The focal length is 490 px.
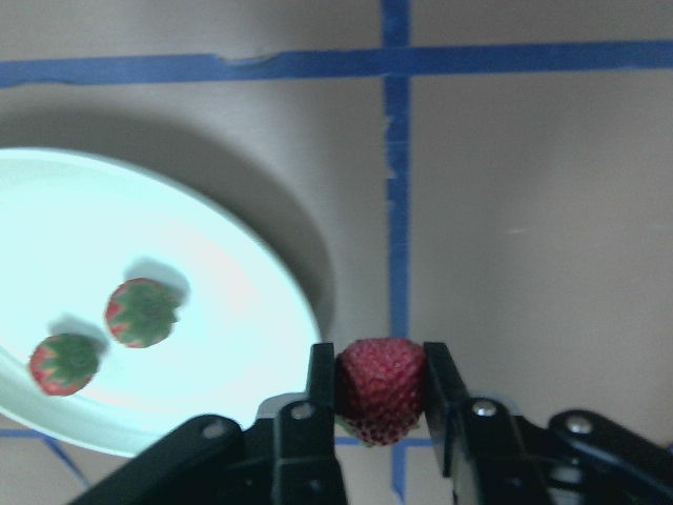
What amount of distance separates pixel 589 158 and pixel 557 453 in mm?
127

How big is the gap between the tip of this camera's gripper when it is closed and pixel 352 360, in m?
0.022

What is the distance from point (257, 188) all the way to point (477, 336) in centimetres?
13.4

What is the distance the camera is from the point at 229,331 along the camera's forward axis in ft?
0.822

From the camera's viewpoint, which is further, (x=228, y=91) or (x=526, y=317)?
(x=526, y=317)

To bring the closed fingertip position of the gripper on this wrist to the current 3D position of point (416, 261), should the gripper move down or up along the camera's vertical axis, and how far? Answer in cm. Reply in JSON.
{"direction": "up", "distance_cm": 3.4}

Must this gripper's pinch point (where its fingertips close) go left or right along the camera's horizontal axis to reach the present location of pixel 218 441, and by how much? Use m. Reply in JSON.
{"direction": "left", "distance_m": 0.037}

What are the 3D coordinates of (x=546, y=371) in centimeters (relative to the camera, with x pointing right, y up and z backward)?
(10.9, -6.5, -26.5)

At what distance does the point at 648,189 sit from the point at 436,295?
0.322ft

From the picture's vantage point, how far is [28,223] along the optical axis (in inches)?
8.42

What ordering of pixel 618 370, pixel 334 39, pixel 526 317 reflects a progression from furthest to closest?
pixel 618 370 > pixel 526 317 > pixel 334 39

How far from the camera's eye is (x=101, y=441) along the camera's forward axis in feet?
0.946

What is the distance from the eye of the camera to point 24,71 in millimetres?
179

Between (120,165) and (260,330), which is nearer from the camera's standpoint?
(120,165)

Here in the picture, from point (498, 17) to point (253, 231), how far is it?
127 mm

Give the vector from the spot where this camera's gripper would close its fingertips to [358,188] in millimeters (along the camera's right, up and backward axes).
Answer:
(-6, 64, -43)

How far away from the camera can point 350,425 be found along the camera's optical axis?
0.140 metres

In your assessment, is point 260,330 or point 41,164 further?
point 260,330

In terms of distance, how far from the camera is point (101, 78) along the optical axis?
0.179 meters

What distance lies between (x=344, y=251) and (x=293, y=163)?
0.048m

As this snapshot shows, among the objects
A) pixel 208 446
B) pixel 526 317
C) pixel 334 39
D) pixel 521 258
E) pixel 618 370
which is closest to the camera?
pixel 208 446

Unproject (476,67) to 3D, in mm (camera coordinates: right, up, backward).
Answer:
(46, 64, -171)

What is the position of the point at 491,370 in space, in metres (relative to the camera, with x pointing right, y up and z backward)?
(0.080, -0.065, -0.268)

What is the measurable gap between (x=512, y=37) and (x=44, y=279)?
0.750 feet

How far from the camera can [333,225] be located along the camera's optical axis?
0.214m

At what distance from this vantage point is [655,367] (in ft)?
0.850

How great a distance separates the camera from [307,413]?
109 mm
